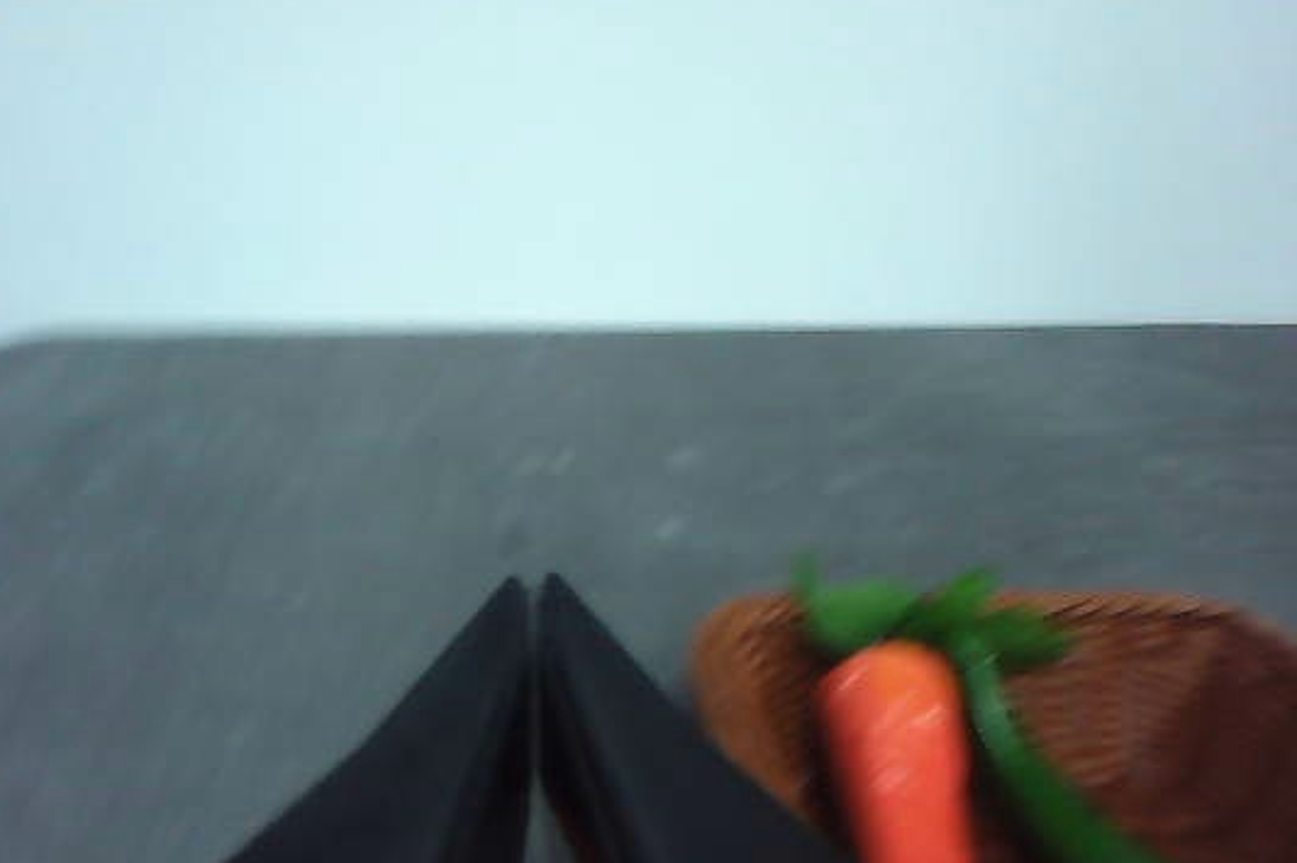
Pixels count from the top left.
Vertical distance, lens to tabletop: 282 mm.
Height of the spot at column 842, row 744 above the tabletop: 55 mm.
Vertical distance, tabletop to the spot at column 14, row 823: 0 mm.
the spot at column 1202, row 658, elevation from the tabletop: 52 mm.
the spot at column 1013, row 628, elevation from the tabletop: 65 mm.
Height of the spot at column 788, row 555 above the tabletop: 0 mm.
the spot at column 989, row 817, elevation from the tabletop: 23 mm.
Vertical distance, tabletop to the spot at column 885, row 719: 64 mm.
